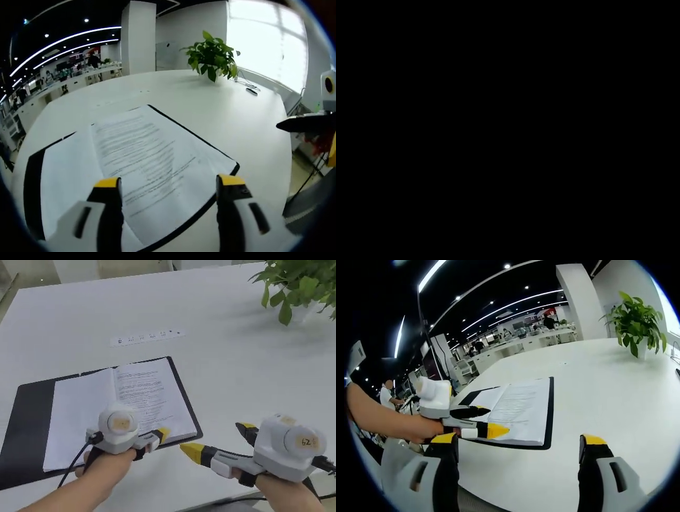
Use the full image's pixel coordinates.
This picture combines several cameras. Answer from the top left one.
- lens-to-white column at (138, 35) distance: 195.8 cm
- measured depth of pixel (200, 39): 198.7 cm
- sensor-to-pixel (237, 153) distance: 19.9 cm
- depth order pixel (182, 168) vs pixel (153, 105) - farther: pixel (153, 105)
- farther from viewpoint pixel (98, 66) vs pixel (129, 95): pixel (98, 66)
